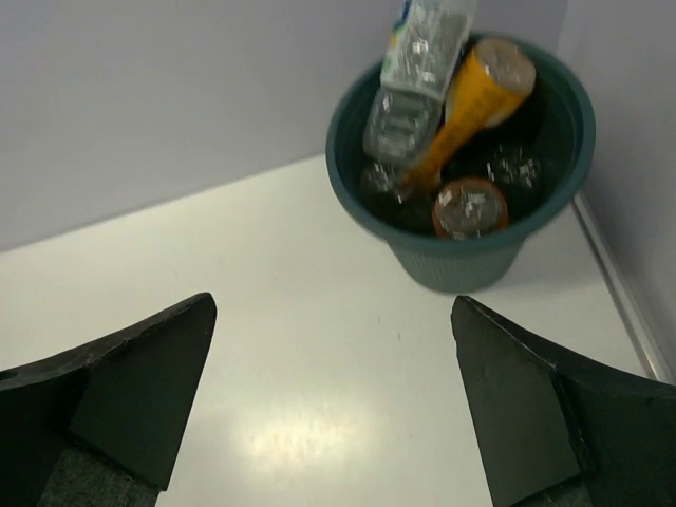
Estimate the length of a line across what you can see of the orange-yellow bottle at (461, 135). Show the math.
Real span: about 15.5 cm
Edges: (427, 190), (517, 46)
Apparent span = sqrt((517 - 427)^2 + (190 - 46)^2) = 170 px
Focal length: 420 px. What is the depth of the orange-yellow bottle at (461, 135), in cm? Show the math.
Depth = focal length * real span / apparent span = 420 * 15.5 / 170 = 38.3 cm
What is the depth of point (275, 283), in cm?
62.8
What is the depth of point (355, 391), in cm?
53.9
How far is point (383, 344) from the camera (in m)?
0.55
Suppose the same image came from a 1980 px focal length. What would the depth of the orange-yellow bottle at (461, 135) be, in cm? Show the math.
Depth = focal length * real span / apparent span = 1980 * 15.5 / 170 = 180.5 cm
